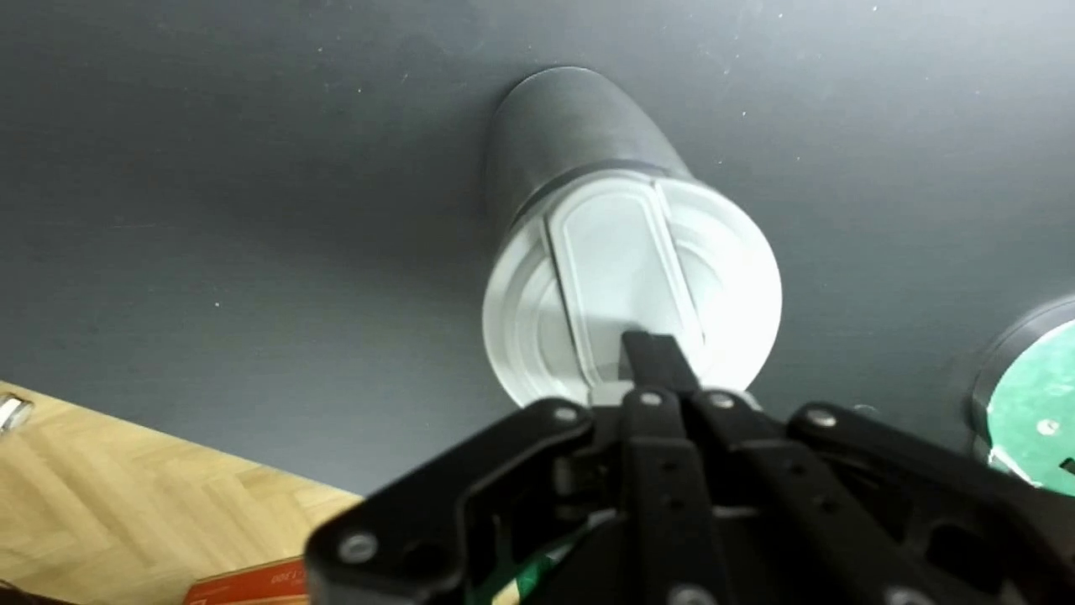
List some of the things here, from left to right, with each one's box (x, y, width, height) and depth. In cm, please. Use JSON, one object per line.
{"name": "silver metal object", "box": [0, 393, 34, 41], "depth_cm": 127.3}
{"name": "gray tumbler with white lid", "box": [483, 67, 299, 338], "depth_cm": 18.4}
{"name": "green round lid container", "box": [973, 302, 102, 194], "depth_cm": 47.5}

